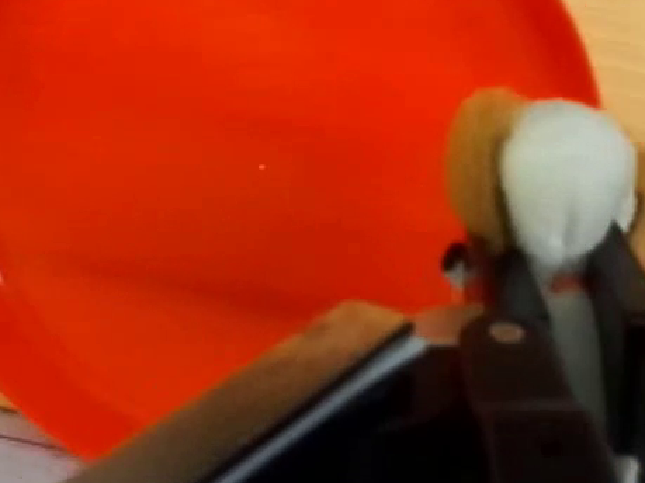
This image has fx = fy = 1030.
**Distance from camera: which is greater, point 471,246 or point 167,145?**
point 167,145

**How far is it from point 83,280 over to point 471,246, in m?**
0.167

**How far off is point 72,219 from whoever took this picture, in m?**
0.300

